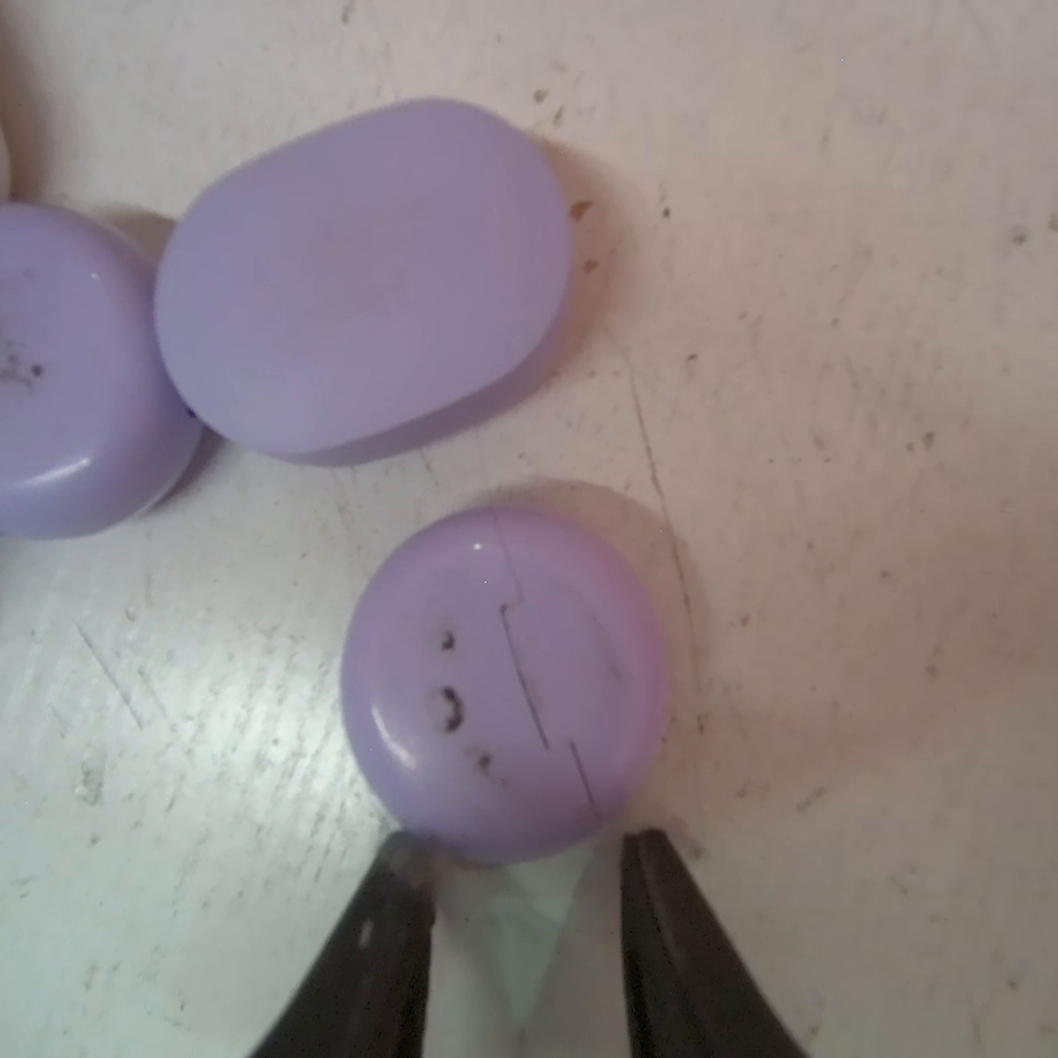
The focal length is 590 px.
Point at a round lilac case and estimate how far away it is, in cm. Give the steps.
Position in the image: (506, 659)
Opposite edges: (342, 685), (666, 685)
Size in pixels = 666 − 342 = 324 px
Actual size ≈ 4.8 cm
Distance from the camera = focal length × actual size ÷ size in pixels = 590 × 4.8 ÷ 324 = 8.7 cm
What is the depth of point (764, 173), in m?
0.10
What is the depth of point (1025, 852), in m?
0.10
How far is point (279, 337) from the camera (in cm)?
8.3
